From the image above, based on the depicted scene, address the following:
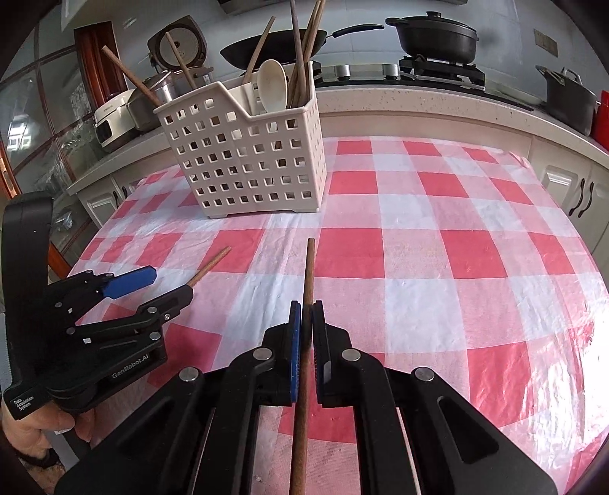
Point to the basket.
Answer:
(247, 160)

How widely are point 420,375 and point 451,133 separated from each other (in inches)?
16.72

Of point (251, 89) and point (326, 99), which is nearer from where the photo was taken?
point (251, 89)

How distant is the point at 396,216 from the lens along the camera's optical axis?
0.21m

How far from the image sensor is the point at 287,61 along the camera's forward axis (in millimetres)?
462

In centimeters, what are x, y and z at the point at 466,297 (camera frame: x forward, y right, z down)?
(14.1, 11.7, 3.4)

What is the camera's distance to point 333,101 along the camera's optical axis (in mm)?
323

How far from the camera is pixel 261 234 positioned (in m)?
0.23

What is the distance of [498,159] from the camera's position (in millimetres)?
278

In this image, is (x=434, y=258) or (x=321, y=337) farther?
(x=434, y=258)

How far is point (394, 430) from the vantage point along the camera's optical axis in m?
0.04

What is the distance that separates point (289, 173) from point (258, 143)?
0.129 feet

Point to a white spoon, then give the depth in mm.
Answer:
(272, 86), 183 mm

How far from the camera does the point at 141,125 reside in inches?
22.89

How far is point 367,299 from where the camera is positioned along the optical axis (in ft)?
0.52

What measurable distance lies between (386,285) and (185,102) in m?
0.23

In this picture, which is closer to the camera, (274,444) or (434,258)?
(274,444)

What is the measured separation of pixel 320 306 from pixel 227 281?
106mm

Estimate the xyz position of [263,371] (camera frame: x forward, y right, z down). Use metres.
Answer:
(0.073, -0.015, 0.041)
